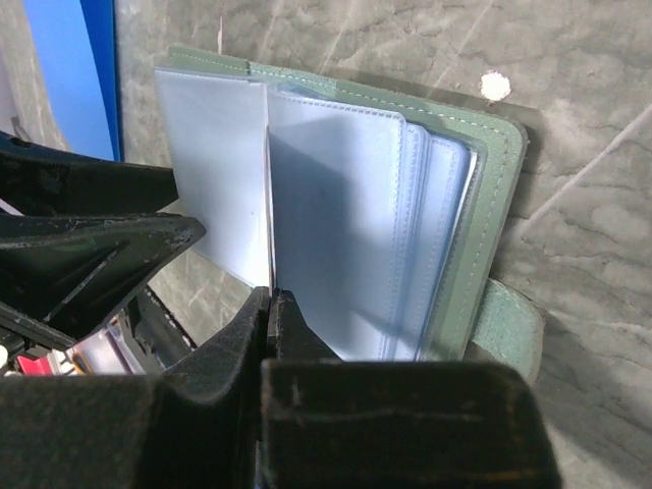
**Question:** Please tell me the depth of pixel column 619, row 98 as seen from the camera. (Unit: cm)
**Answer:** 8.9 cm

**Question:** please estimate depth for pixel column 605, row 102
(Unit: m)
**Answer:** 0.091 m

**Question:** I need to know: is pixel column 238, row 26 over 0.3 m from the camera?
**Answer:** no

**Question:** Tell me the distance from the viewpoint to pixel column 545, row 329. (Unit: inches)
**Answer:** 4.5 in

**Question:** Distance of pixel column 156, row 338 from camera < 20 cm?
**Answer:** no

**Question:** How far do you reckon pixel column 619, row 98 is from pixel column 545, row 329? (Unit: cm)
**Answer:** 5.6 cm

